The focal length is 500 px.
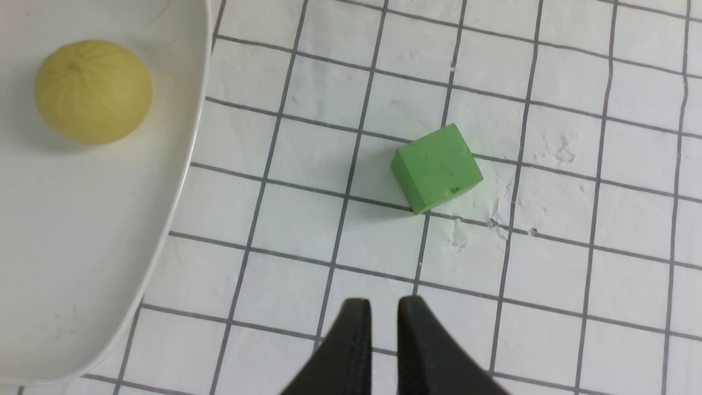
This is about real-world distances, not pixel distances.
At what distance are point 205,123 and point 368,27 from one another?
0.115 m

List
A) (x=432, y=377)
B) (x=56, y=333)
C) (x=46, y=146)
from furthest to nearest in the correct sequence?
1. (x=46, y=146)
2. (x=56, y=333)
3. (x=432, y=377)

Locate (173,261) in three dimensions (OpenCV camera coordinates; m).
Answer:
(-0.103, 0.030, 0.274)

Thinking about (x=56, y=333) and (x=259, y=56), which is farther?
(x=259, y=56)

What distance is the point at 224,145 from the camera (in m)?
0.288

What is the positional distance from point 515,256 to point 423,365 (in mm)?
215

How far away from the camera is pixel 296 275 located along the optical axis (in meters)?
0.276

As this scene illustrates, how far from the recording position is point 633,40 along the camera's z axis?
0.316m

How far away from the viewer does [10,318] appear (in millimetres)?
258

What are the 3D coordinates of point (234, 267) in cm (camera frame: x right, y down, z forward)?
(-7.0, 3.4, 27.5)

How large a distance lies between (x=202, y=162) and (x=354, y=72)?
0.105m

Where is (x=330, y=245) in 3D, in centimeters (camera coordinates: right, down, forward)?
(-1.7, 2.2, 28.0)

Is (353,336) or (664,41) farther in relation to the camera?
(664,41)

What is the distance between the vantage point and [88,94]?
24.6 cm

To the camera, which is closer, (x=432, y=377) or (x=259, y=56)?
(x=432, y=377)

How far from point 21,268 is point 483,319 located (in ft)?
0.819

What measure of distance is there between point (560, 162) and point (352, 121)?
0.126m

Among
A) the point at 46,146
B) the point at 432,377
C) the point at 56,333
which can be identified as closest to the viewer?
the point at 432,377

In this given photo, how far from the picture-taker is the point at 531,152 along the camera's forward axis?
0.976 ft

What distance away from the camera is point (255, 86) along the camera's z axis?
0.972 ft

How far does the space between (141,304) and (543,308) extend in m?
0.220

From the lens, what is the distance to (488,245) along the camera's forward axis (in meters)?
0.285

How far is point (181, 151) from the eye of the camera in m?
0.270
